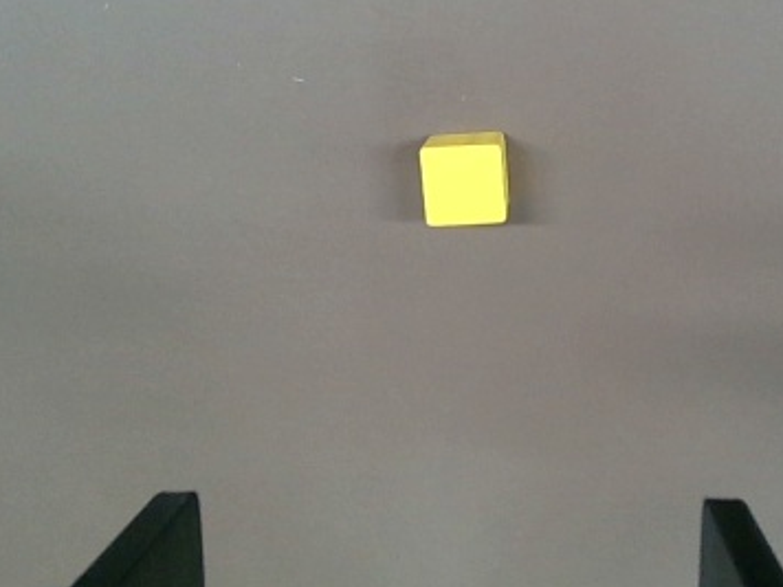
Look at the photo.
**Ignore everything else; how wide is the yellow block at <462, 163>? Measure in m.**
0.051 m.

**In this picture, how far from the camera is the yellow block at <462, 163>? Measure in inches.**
20.3 in.

